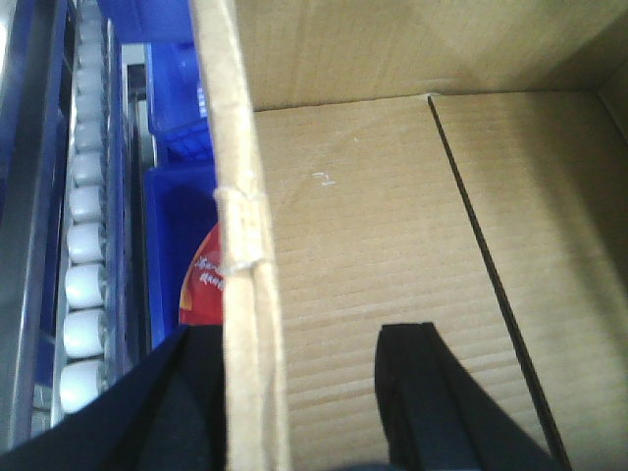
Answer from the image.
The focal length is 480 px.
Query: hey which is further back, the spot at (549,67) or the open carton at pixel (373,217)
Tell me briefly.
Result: The spot at (549,67) is the farther one.
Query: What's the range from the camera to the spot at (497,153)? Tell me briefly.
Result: Estimated at 0.334 meters.
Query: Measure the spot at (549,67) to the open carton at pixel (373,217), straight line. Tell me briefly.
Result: It's about 0.176 meters.
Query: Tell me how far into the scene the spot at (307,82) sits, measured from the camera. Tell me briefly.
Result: It's 0.307 meters away.
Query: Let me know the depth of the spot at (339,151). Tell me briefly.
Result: 0.315 meters from the camera.
